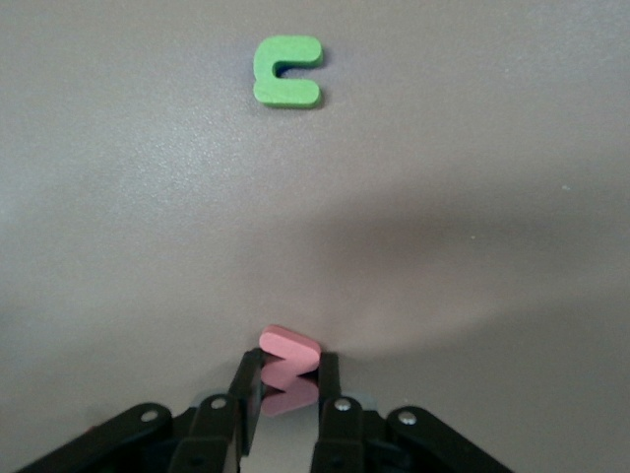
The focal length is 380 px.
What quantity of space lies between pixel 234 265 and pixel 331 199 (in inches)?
1.86

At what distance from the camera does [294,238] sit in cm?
15.1

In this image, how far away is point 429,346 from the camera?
0.152 m

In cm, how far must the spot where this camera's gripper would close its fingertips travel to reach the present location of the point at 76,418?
10.1

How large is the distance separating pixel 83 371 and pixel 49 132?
103 mm

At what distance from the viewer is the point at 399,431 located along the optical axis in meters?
0.104

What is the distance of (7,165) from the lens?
0.158 m

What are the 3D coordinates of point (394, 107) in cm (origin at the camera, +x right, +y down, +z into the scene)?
(2.8, -4.8, 14.1)

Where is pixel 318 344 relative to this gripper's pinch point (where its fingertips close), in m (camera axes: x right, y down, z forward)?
(0.011, -0.016, -0.008)

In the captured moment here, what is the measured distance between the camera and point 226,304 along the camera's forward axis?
0.157 meters

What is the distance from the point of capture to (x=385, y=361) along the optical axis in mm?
154

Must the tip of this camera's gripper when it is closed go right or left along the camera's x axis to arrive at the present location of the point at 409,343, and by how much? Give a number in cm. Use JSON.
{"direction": "right", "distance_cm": 4.8}

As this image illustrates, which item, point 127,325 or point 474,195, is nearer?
point 474,195

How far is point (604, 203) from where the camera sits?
139 mm

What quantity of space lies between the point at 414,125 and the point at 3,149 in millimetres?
168

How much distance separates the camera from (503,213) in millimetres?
142

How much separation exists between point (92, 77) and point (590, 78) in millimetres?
187

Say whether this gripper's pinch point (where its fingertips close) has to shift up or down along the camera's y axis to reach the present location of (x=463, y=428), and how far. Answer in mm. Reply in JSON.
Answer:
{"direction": "down", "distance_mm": 18}

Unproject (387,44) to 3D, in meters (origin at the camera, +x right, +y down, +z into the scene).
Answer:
(0.026, -0.071, 0.138)

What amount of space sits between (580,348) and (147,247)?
17.7 centimetres

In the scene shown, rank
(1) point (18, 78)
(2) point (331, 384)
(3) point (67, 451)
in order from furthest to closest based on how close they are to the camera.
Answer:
1. (1) point (18, 78)
2. (2) point (331, 384)
3. (3) point (67, 451)

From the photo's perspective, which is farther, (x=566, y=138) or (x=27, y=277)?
(x=27, y=277)

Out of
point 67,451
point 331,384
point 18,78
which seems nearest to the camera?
point 67,451

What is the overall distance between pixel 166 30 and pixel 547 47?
0.461 feet

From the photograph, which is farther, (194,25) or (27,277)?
(27,277)

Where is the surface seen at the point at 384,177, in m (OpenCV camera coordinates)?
(0.025, -0.023, 0.145)

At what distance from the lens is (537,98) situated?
13.6cm
